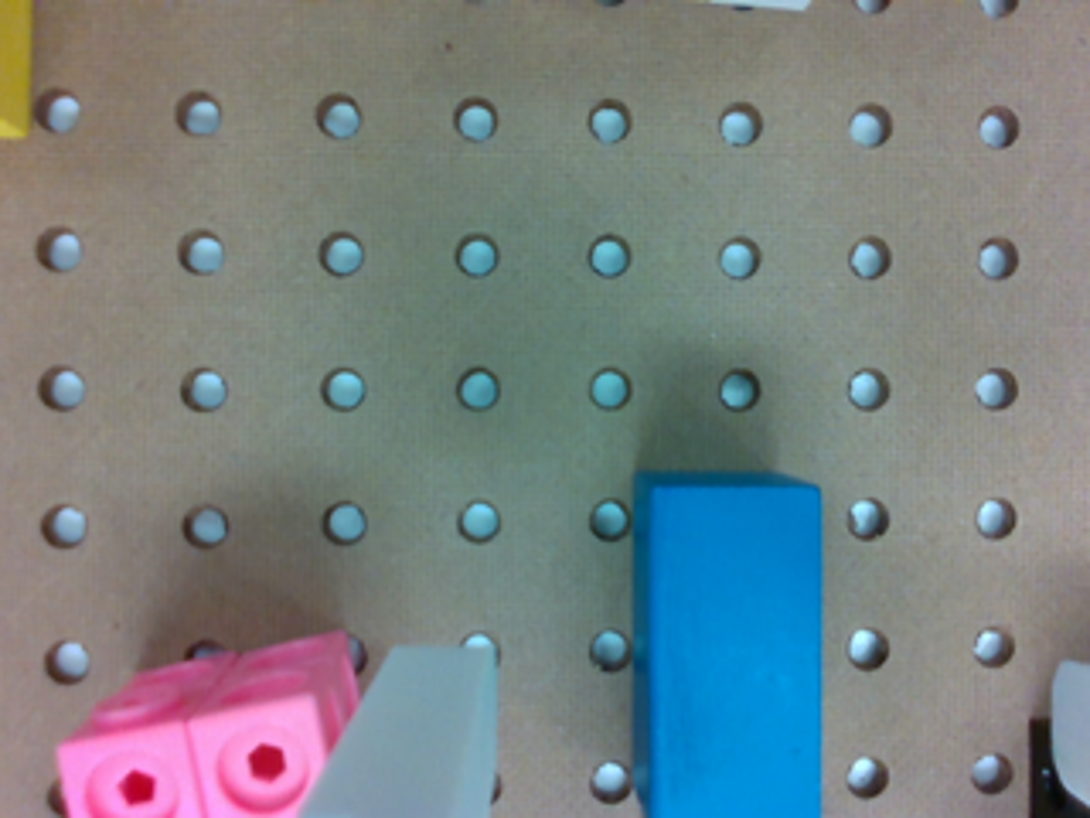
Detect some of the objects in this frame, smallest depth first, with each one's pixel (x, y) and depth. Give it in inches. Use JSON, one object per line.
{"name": "pink plastic block", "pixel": [131, 758], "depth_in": 6.1}
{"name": "pink plastic block", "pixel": [260, 744], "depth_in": 6.3}
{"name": "blue rectangular block", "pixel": [727, 642], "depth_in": 6.7}
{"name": "yellow block", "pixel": [8, 103], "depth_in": 7.1}

